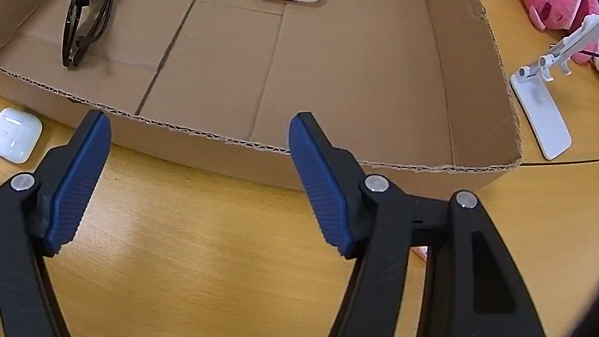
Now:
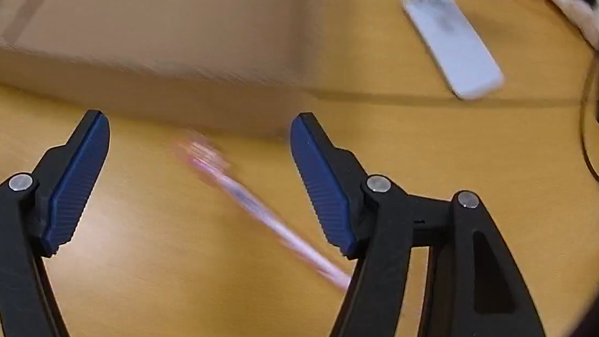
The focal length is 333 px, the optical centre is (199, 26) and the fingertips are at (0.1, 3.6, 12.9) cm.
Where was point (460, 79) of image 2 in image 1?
[547, 145]
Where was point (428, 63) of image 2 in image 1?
[528, 130]
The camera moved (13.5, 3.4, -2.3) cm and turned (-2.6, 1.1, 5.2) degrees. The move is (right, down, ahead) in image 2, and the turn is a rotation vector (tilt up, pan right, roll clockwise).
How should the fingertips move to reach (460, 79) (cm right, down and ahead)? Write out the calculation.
Same point in image 1: (547, 145)
Lens distortion: too large to triangulate
Depth ≈ 19.6 cm
Right of the camera ≈ 20.1 cm
Down from the camera ≈ 4.1 cm
Offset = (right, down, depth) - fingertips = (20.1, 4.1, 19.6) - (0.1, 3.6, 12.9) = (20.0, 0.5, 6.7) cm
Is that point where the fingertips would close? no
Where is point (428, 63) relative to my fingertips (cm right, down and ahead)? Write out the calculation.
Same point in image 1: (528, 130)
Lens distortion: too large to triangulate
Depth ≈ 21.7 cm
Right of the camera ≈ 18.2 cm
Down from the camera ≈ 3.0 cm
Offset = (right, down, depth) - fingertips = (18.2, 3.0, 21.7) - (0.1, 3.6, 12.9) = (18.1, -0.6, 8.8) cm
Is that point where the fingertips would close? no
